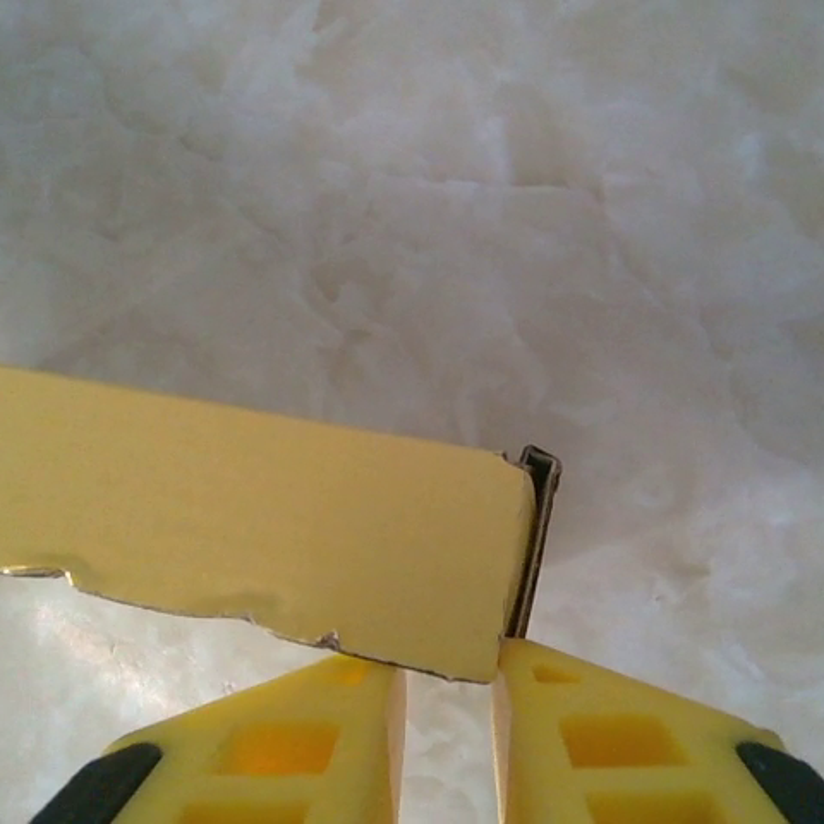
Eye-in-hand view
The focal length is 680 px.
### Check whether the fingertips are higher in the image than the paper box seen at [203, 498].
no

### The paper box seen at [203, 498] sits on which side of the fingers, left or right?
left

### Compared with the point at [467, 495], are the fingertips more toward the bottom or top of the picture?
bottom

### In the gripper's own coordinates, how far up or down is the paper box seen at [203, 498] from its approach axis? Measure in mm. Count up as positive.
25

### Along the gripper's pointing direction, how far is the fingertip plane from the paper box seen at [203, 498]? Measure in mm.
6

